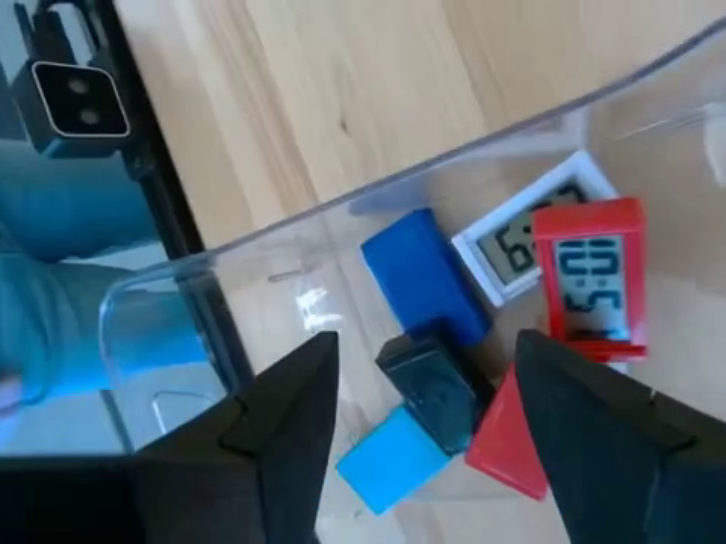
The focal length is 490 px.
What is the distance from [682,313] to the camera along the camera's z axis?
186mm

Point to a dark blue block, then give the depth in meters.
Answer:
(424, 272), 0.217 meters

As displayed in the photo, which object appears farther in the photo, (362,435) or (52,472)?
(362,435)

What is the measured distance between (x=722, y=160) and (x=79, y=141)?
308 mm

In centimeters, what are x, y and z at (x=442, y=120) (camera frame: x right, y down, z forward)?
(3.6, -6.8, 21.7)

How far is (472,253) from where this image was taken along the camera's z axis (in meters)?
0.203

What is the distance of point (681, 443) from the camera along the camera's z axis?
0.189 feet

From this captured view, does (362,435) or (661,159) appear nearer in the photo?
(661,159)

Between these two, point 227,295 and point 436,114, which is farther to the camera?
point 227,295

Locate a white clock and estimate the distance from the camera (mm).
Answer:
[518,241], 194 mm

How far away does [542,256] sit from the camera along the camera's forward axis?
17.0 cm

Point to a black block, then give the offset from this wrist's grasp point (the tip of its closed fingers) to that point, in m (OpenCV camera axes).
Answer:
(430, 387), offset (0.014, 0.032, 0.104)

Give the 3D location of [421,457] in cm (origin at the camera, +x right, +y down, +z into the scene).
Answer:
(2.9, 9.0, 23.7)

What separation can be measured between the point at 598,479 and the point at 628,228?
4.32 inches

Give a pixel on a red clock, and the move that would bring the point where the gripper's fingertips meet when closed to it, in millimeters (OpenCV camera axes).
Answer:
(592, 283), offset (65, -14, 61)

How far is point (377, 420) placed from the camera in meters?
0.272

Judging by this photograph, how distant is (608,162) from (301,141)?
0.486 feet

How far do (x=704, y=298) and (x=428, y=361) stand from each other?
110 mm

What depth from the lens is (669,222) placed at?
0.182 m

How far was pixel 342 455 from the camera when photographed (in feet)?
0.953

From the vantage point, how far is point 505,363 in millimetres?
223

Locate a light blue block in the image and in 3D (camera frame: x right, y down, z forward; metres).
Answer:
(392, 457), at (0.015, 0.093, 0.245)
